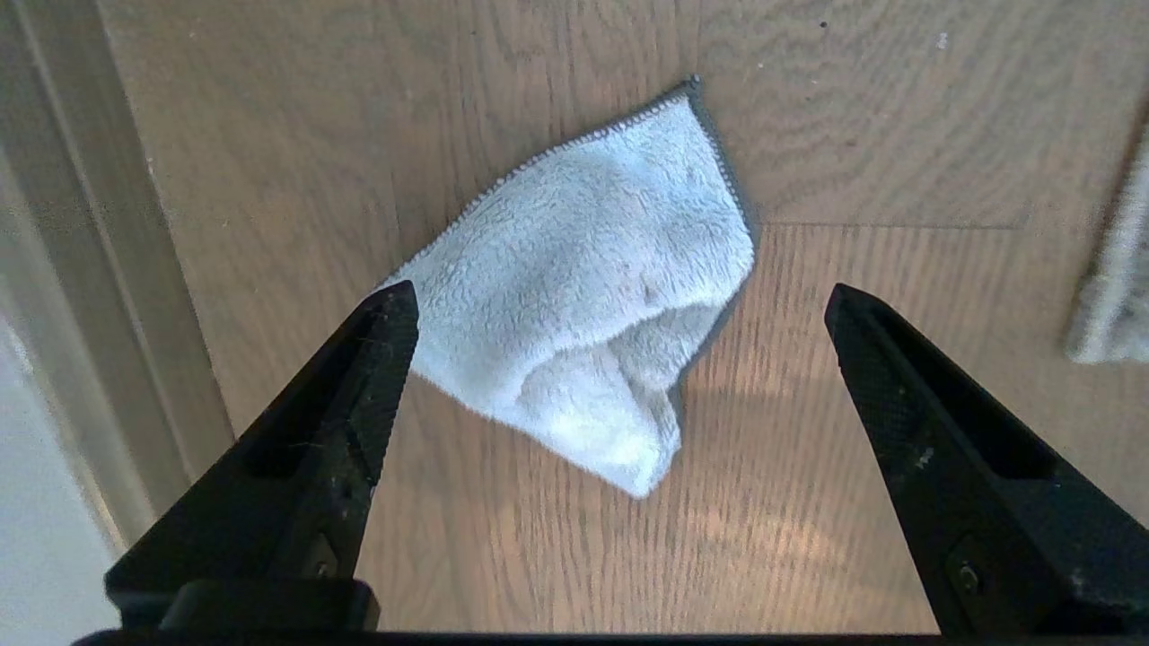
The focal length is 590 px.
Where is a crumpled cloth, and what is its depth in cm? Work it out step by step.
Pixel: (593, 332)
Edge pixels: (501, 422), (680, 88)
Apparent size = sqrt((680 - 501)^2 + (422 - 88)^2) = 379 px
True size ≈ 13.6 cm
Depth = focal length * true size / apparent size = 590 * 13.6 / 379 = 21.2 cm
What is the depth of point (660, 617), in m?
0.343
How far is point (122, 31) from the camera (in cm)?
23.2
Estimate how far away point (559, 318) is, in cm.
19.1
